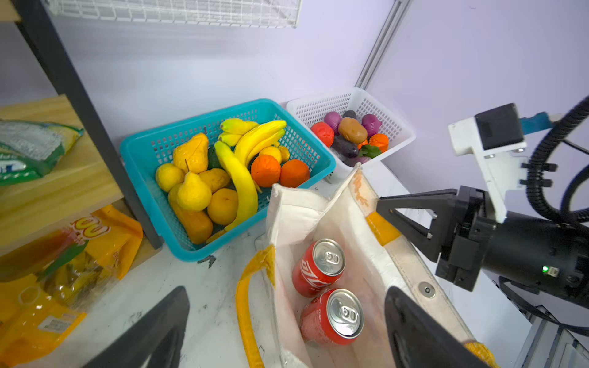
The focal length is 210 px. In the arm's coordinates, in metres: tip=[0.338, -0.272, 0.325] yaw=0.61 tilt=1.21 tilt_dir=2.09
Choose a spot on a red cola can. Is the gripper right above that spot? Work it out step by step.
Red cola can: at (317, 270)
Where the gripper would land: (240, 358)
Gap right in the picture ≈ 0.092 m
Gap up in the picture ≈ 0.088 m
Picture right, in the arm's axes = (cos(yaw), sin(yaw)) = (cos(0.61), sin(0.61)) = (0.820, 0.573)
Picture up, in the arm's axes = (-sin(yaw), cos(yaw)) = (-0.573, 0.820)
Move = gap right × picture right + gap up × picture up = 0.092 × (0.820, 0.573) + 0.088 × (-0.573, 0.820) = (0.025, 0.125) m
New position = tip + move = (0.338, -0.272) + (0.025, 0.125) = (0.363, -0.147) m
Distance to move = √(0.025² + 0.125²) = 0.127 m
Lined up (within 0.02 m)? 0.127 ≥ 0.02, so no
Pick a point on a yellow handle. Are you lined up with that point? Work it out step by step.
Yellow handle: at (262, 261)
Where the gripper would land: (240, 358)
Gap right in the picture ≈ 0.001 m
Gap up in the picture ≈ 0.066 m
Picture right, in the arm's axes = (cos(yaw), sin(yaw)) = (cos(0.61), sin(0.61)) = (0.820, 0.573)
Picture up, in the arm's axes = (-sin(yaw), cos(yaw)) = (-0.573, 0.820)
Move = gap right × picture right + gap up × picture up = 0.001 × (0.820, 0.573) + 0.066 × (-0.573, 0.820) = (-0.037, 0.055) m
New position = tip + move = (0.338, -0.272) + (-0.037, 0.055) = (0.301, -0.217) m
Distance to move = √((-0.037)² + 0.055²) = 0.066 m
Lined up (within 0.02 m)? 0.066 ≥ 0.02, so no
